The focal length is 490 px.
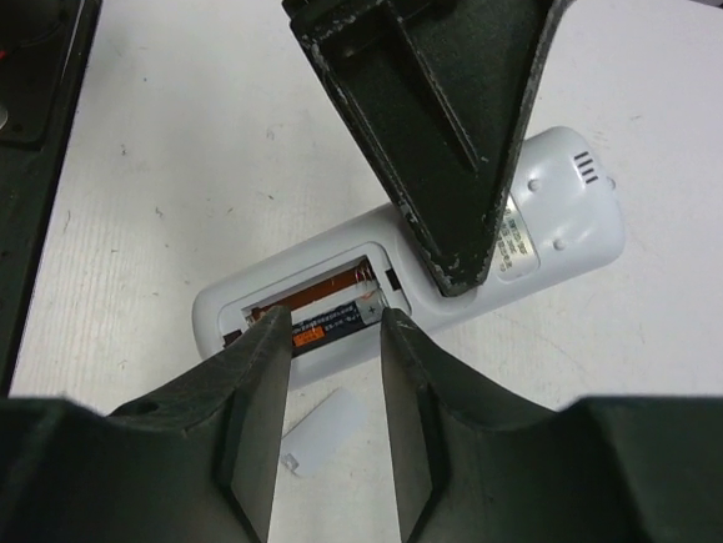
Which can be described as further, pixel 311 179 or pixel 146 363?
pixel 311 179

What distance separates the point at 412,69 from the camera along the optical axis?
129 mm

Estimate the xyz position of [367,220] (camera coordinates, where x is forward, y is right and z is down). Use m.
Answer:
(0.153, 0.002, -0.016)

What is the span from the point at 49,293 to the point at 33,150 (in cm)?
10.1

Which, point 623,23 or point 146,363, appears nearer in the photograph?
point 146,363

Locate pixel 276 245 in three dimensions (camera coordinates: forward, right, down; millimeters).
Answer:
(352, -61, -19)

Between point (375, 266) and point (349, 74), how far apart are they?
0.182ft

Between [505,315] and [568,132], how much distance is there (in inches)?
10.26

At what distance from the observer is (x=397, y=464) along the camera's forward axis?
121 mm

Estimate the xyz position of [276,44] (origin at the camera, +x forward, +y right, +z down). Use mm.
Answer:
(404, -71, -191)

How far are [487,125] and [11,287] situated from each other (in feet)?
0.985

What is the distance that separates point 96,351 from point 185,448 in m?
0.285

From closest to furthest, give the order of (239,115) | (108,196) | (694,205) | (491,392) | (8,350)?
(491,392) < (8,350) < (108,196) < (239,115) < (694,205)

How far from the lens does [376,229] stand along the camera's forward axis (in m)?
0.150

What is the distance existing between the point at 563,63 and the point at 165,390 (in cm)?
54.0

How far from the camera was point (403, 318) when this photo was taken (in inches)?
5.27

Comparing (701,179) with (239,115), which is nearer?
(239,115)

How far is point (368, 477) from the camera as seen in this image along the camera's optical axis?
0.324 meters

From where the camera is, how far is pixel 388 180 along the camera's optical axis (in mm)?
133

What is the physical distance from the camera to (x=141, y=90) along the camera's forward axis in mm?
356

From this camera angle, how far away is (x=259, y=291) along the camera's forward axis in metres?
0.157

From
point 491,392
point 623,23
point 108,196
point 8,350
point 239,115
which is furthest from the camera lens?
point 623,23

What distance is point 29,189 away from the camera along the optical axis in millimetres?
311
